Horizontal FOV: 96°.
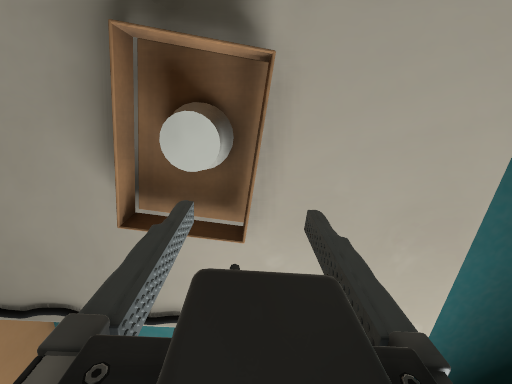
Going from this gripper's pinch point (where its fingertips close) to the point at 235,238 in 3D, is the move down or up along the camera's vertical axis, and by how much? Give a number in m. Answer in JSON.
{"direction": "down", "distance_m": 0.032}

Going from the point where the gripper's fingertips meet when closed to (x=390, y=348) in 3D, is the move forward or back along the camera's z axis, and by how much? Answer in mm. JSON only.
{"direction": "back", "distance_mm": 109}

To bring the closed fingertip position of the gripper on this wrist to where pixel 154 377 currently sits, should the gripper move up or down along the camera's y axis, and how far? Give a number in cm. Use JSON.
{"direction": "down", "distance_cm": 2.1}

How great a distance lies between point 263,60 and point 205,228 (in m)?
0.178

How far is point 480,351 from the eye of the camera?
1.457m

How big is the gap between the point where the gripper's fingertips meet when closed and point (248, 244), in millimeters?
142

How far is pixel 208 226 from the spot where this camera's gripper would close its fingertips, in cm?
10.6

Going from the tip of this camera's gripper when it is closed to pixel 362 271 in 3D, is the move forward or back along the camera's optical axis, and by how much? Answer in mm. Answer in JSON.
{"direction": "back", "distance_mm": 65}

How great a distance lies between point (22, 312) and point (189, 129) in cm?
37.0

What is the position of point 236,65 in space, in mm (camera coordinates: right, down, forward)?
(-19, -126, 229)

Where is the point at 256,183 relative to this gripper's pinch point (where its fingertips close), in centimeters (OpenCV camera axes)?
(0.5, -2.7, 10.5)

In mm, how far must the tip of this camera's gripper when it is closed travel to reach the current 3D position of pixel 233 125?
121

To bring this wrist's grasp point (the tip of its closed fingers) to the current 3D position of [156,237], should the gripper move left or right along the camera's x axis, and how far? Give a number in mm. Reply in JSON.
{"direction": "left", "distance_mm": 45}

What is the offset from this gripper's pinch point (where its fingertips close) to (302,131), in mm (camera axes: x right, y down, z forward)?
(55, -84, 87)

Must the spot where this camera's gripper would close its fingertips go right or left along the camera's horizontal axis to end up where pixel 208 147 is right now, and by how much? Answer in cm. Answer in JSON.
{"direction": "left", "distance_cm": 3.7}

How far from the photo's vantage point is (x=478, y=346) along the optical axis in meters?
1.442

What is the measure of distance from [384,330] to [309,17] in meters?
0.256

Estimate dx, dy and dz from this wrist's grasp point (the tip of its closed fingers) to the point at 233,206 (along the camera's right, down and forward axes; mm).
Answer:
(-23, 0, 111)

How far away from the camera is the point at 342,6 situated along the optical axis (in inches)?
8.55

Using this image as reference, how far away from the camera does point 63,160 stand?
258 millimetres
